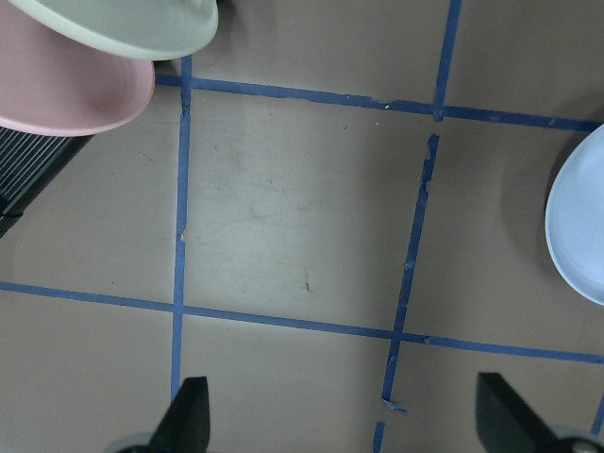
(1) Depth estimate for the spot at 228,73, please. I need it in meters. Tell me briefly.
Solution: About 0.415 m from the camera.
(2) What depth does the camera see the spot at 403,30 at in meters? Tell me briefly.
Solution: About 0.396 m from the camera.
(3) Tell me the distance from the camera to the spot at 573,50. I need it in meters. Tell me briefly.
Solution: Estimated at 0.392 m.
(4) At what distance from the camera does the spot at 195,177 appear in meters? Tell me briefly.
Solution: 0.444 m.
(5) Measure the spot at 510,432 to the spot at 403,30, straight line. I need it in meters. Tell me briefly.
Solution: Estimated: 0.364 m.
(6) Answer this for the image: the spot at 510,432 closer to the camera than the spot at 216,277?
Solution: yes
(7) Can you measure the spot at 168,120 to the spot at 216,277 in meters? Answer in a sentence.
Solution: It comes to 0.170 m.
